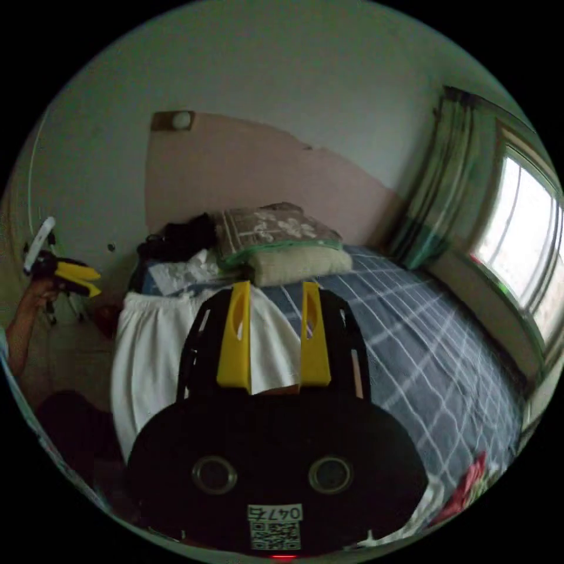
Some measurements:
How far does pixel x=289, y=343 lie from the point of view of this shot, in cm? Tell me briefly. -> From where the picture was taken, pixel x=289, y=343 is about 36.2 cm away.
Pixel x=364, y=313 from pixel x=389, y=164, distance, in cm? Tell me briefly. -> The real-world distance between pixel x=364, y=313 and pixel x=389, y=164 is approximately 102.4 cm.
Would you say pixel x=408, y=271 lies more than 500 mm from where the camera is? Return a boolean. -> true
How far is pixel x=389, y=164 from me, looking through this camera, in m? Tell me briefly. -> The distance from the camera to pixel x=389, y=164 is 0.795 m.
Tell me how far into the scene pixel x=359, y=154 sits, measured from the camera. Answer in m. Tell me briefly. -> Pixel x=359, y=154 has a depth from the camera of 0.704 m.
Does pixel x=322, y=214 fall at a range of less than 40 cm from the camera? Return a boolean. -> false
